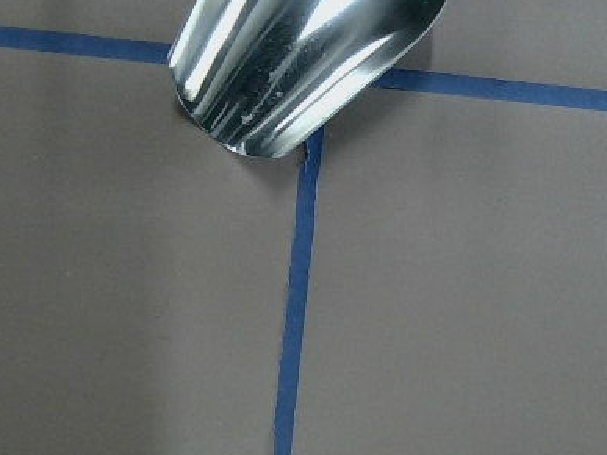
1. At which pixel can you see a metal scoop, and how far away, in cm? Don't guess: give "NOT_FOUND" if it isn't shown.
(x=316, y=7), 33.4 centimeters
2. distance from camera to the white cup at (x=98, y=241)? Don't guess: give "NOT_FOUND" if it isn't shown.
NOT_FOUND
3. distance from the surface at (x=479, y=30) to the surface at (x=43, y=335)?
26.3 centimeters
